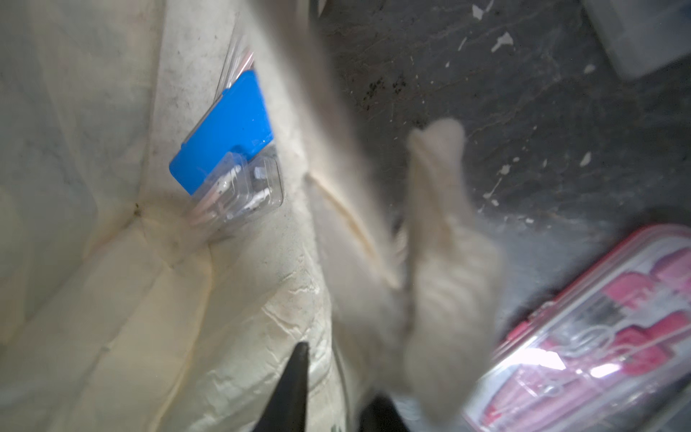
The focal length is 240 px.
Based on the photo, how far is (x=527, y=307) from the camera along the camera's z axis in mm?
157

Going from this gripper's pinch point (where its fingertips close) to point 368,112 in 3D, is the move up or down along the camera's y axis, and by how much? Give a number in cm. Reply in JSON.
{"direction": "up", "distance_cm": 12.8}

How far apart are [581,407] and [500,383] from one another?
0.128 ft

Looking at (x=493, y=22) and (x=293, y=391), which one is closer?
(x=293, y=391)

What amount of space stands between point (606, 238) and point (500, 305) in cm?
6.6

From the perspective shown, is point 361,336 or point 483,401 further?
point 483,401

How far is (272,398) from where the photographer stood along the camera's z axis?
66mm

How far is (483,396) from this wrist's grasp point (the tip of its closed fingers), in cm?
13.7

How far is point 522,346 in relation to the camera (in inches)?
5.99

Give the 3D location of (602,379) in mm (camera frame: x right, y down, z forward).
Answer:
(147, 84, 133)

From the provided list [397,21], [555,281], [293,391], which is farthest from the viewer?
[397,21]

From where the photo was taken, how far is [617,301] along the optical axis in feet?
0.417

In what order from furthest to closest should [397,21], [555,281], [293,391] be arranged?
[397,21], [555,281], [293,391]

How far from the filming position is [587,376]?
5.37 inches

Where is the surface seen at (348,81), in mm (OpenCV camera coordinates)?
(11, -103, 200)

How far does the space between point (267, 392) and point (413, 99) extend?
26.2cm

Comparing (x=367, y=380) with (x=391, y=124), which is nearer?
(x=367, y=380)

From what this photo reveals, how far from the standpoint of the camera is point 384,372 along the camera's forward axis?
5.06 inches

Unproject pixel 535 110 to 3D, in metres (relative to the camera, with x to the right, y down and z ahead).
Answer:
(0.119, -0.059, 0.144)

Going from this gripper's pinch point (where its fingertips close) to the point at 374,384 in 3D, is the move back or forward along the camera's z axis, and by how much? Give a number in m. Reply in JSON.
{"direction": "back", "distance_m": 0.025}

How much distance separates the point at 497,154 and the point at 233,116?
20.5 centimetres

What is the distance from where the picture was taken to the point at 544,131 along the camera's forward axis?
0.143 metres

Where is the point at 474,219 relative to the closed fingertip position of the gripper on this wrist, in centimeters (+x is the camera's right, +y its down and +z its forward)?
(9.4, -4.9, 7.0)

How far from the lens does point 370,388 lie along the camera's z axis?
0.068 meters

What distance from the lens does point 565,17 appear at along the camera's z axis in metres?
0.134

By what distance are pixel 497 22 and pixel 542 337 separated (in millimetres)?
181

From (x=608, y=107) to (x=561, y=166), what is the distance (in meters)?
0.033
